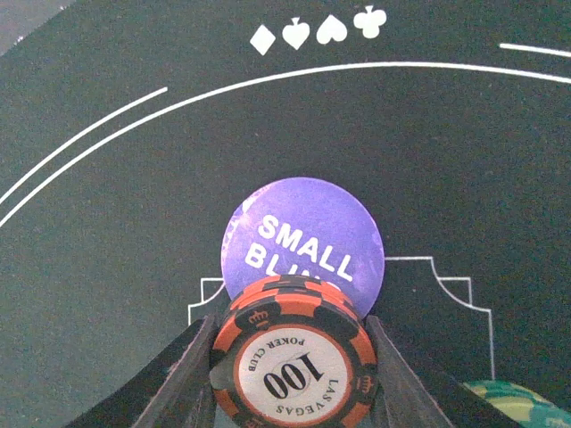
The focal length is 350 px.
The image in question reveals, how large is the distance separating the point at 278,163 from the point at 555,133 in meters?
0.073

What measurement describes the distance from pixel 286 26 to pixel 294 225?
6.1cm

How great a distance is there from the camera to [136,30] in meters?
0.117

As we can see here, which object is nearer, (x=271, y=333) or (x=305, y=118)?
(x=271, y=333)

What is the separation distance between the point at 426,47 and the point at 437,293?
0.068 metres

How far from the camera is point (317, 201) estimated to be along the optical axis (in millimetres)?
98

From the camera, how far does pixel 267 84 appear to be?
0.348 ft

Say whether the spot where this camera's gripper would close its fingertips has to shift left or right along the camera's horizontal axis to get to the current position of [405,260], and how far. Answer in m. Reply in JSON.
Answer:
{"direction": "right", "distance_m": 0.031}

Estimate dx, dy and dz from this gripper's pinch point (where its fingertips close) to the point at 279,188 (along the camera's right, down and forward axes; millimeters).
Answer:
(-3, -41, 5)

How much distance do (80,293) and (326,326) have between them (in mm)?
89

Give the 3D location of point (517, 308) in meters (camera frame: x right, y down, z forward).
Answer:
(0.061, 0.024, 0.089)

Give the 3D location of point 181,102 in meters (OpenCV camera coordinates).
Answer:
(-0.032, -0.037, 0.112)

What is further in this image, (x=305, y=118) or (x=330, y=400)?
(x=305, y=118)

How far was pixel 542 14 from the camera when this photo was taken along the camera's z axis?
9.0 centimetres

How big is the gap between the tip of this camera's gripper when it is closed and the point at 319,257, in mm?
23

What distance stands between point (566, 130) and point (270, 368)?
3.72 inches

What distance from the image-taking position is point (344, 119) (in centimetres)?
10.1

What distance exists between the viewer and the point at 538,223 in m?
0.089

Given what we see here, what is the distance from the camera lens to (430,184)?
95 millimetres

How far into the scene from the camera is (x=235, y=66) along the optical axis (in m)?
0.109

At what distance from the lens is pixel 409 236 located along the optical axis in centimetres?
9.6

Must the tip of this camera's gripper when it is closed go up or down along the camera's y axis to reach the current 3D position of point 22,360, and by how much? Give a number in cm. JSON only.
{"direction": "down", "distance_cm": 1.9}

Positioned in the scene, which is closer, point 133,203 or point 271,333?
point 271,333

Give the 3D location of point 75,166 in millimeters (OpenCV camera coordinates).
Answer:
(-72, -17, 121)
